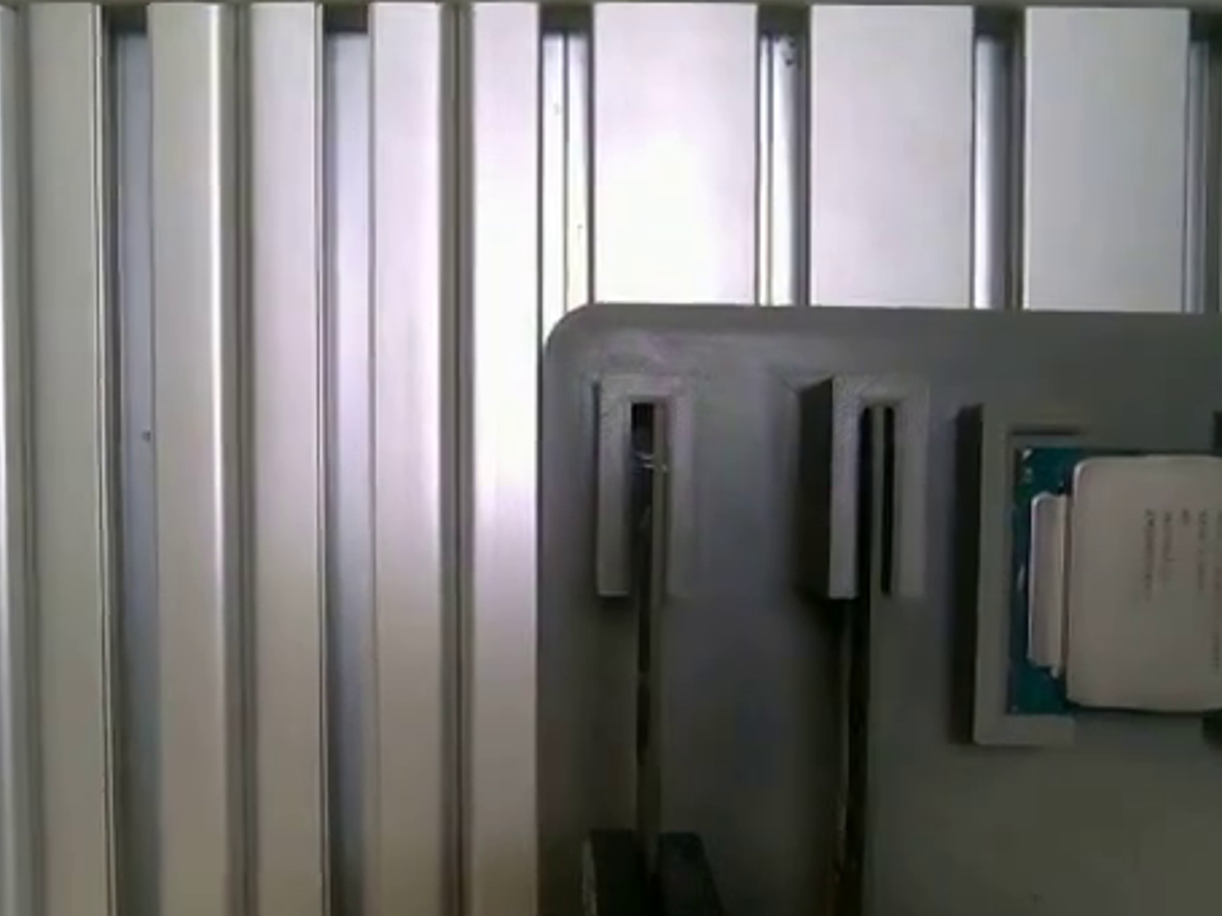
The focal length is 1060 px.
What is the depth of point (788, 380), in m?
0.18
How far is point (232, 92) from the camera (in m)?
0.19
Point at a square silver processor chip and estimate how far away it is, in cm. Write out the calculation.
Location: (1183, 541)
Opposite edges: (1173, 709), (1184, 454)
Size in the image = √((1184 - 1173)² + (709 - 454)²) = 255 px
Actual size ≈ 4.2 cm
Distance = focal length · actual size / size in the image = 1060 · 4.2 / 255 = 17.5 cm
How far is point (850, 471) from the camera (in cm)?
16.4
